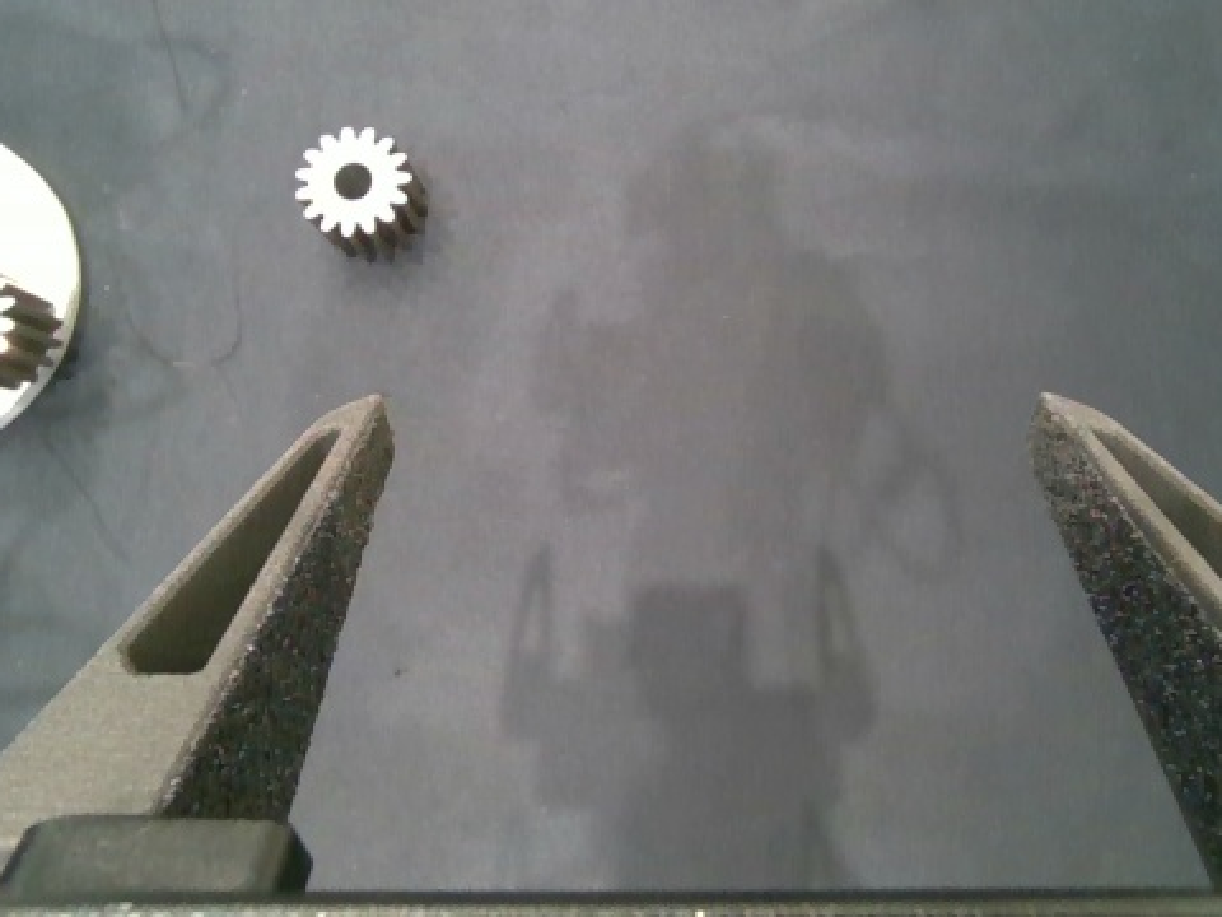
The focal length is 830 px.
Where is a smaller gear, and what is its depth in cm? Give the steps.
Position in the image: (362, 194)
Opposite edges: (324, 231), (401, 154)
Apparent size = √((401 - 324)² + (231 - 154)²) = 109 px
Physical size ≈ 4.0 cm
Depth = focal length × physical size / apparent size = 830 × 4.0 / 109 = 30.5 cm
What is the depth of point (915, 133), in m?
0.327
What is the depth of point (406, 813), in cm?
29.3
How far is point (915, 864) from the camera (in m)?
0.289
